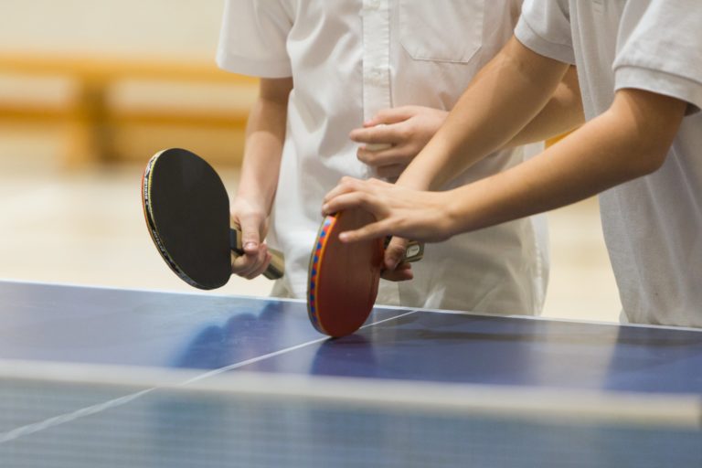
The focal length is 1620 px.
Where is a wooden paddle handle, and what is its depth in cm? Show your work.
Position in the image: (275, 255)
Edges: (229, 234), (284, 272)
Size in the image = √((284 − 229)² + (272 − 234)²) = 67 px
Physical size ≈ 7.5 cm
Depth = focal length × physical size / size in the image = 1620 × 7.5 / 67 = 181.3 cm
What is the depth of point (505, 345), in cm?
151.7
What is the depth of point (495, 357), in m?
1.476
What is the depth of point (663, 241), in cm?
155.5
